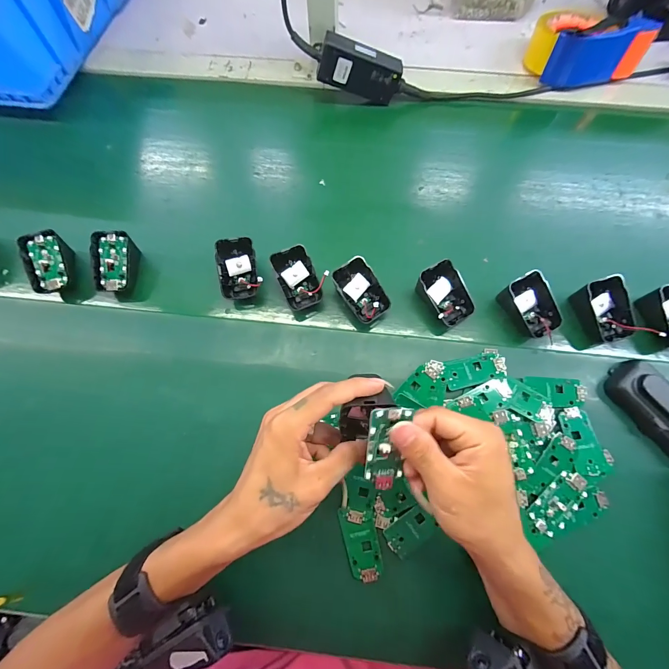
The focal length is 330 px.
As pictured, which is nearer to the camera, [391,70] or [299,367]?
[299,367]

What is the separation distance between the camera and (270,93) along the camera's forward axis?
1.774 ft

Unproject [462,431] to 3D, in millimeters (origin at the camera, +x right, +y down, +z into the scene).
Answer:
(90, 68, 229)

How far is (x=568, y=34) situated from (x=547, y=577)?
65.3 cm

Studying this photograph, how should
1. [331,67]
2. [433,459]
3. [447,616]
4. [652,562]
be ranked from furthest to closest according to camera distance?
1. [331,67]
2. [652,562]
3. [447,616]
4. [433,459]

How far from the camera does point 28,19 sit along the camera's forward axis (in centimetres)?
44.2

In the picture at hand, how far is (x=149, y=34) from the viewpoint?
22.32 inches

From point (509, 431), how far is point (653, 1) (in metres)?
0.875

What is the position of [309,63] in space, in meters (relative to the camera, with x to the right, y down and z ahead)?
(-0.039, -0.431, 0.520)

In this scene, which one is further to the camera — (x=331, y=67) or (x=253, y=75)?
(x=253, y=75)

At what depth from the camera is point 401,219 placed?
671mm

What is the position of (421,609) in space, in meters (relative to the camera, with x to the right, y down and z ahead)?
(0.076, 0.242, 0.288)

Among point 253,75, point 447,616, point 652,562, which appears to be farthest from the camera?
point 253,75

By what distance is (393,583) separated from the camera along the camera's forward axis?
298 mm

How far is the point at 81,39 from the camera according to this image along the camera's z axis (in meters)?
0.528

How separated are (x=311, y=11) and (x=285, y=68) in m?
0.093

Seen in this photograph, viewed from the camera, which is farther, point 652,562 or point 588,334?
point 588,334

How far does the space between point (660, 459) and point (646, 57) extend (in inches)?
26.18

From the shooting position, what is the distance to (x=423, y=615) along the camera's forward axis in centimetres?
28.5

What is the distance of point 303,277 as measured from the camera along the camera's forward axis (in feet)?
1.261

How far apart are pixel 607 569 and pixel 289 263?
1.434 ft

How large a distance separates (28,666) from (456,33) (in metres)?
0.916

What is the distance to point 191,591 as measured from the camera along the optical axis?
0.800ft
